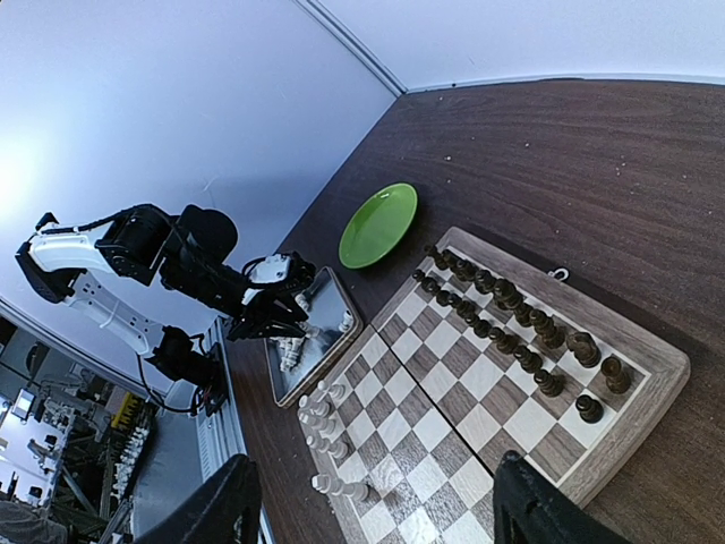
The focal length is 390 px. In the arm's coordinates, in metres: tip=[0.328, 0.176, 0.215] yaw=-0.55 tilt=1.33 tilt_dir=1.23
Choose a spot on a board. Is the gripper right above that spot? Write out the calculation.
Board: at (489, 402)
Spot straight below the gripper: (572, 520)
Error right in the picture ≈ -0.034 m
Error up in the picture ≈ 0.101 m
Picture right, in the arm's axes = (cos(yaw), sin(yaw)) = (cos(-0.55), sin(-0.55)) = (0.853, -0.523)
Picture up, in the arm's axes = (-sin(yaw), cos(yaw)) = (0.523, 0.853)
Move = error right × picture right + error up × picture up = -0.034 × (0.853, -0.523) + 0.101 × (0.523, 0.853) = (0.024, 0.104) m
Target = tip + move = (0.328, 0.176) + (0.024, 0.104) = (0.352, 0.280) m
Length of the move = √(0.024² + 0.104²) = 0.107 m
Lined up (within 0.02 m)? 0.107 ≥ 0.02, so no
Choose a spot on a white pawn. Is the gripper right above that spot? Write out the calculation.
White pawn: at (335, 391)
Spot straight below the gripper: (572, 520)
Error right in the picture ≈ -0.199 m
Error up in the picture ≈ 0.178 m
Picture right, in the arm's axes = (cos(yaw), sin(yaw)) = (cos(-0.55), sin(-0.55)) = (0.853, -0.523)
Picture up, in the arm's axes = (-sin(yaw), cos(yaw)) = (0.523, 0.853)
Move = error right × picture right + error up × picture up = -0.199 × (0.853, -0.523) + 0.178 × (0.523, 0.853) = (-0.077, 0.256) m
Target = tip + move = (0.328, 0.176) + (-0.077, 0.256) = (0.251, 0.432) m
Length of the move = √((-0.077)² + 0.256²) = 0.267 m
Lined up (within 0.02 m)? 0.267 ≥ 0.02, so no
